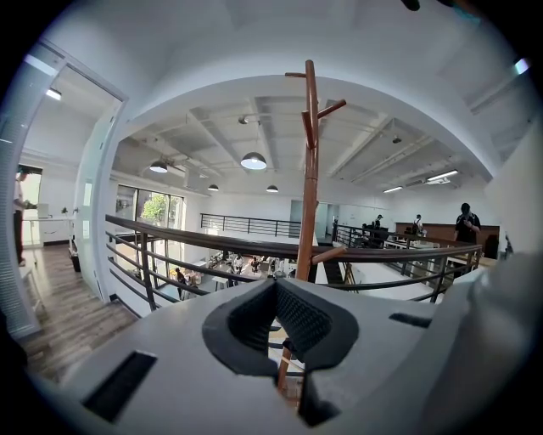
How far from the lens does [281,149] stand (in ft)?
15.471

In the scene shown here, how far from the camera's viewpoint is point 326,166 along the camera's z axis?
19.380 ft

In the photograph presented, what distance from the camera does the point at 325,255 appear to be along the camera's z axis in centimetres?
27.6

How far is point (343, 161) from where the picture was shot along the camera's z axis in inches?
187.19

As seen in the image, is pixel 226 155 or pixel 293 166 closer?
pixel 226 155

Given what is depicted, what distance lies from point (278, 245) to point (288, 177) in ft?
21.374

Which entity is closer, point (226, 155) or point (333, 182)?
point (226, 155)

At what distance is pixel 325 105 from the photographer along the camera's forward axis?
2335mm

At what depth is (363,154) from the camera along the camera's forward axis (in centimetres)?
399.3

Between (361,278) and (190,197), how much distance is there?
9.195 m

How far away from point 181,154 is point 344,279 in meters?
8.114

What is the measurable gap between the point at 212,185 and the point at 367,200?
8479 millimetres

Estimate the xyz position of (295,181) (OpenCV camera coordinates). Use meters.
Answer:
(1.232, -1.925, 6.711)

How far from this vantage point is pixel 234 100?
7.704 feet

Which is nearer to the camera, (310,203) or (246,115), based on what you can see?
(310,203)

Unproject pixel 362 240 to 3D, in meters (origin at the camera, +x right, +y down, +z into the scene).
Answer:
(3.830, 1.013, 4.781)

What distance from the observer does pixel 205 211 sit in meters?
7.410

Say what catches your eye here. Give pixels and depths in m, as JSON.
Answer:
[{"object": "pole", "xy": [307, 225], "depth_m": 0.289}]
